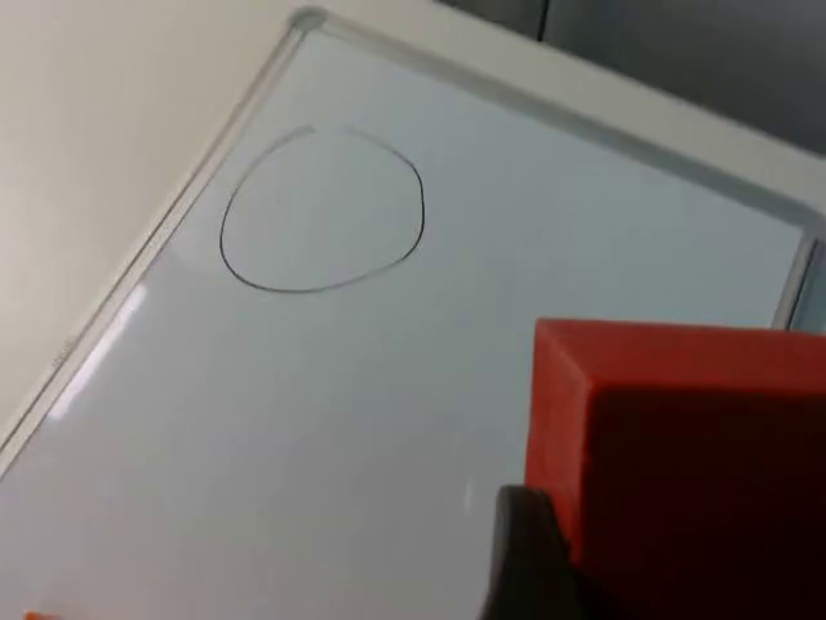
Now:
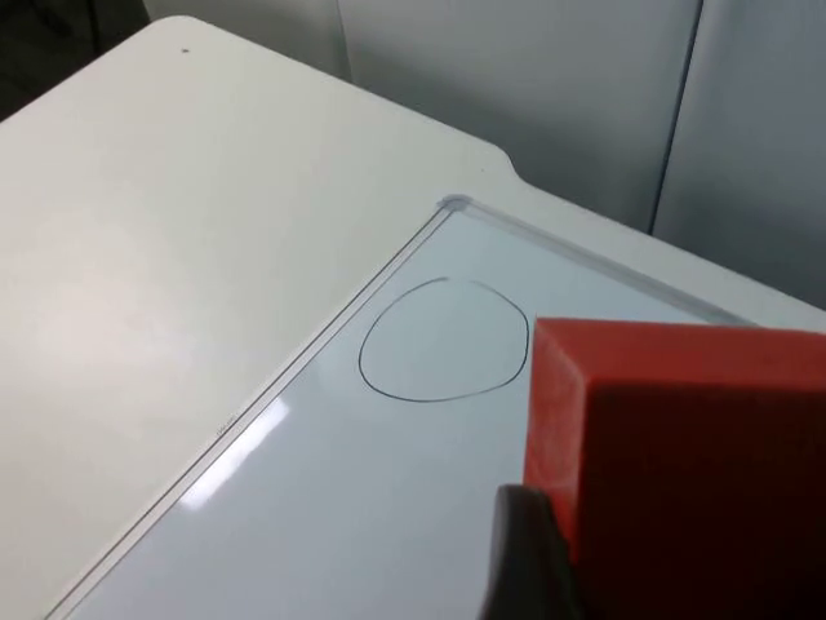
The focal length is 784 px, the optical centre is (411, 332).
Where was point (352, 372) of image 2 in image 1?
[215, 262]
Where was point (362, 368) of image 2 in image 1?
[225, 256]
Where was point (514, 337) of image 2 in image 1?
[405, 196]
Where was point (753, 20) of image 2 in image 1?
out of view
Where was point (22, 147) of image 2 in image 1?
out of view
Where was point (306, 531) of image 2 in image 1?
[189, 462]
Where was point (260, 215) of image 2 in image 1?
[58, 62]
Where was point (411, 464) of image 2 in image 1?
[305, 364]
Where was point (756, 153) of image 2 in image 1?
out of view
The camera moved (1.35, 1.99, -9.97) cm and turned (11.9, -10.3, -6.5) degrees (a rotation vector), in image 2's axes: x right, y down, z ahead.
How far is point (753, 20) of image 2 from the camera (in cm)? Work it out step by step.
Same point in image 1: out of view, so can't triangulate
Estimated depth ~ 56.3 cm
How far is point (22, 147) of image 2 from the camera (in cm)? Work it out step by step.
Same point in image 1: out of view, so can't triangulate
Estimated depth ~ 83.0 cm
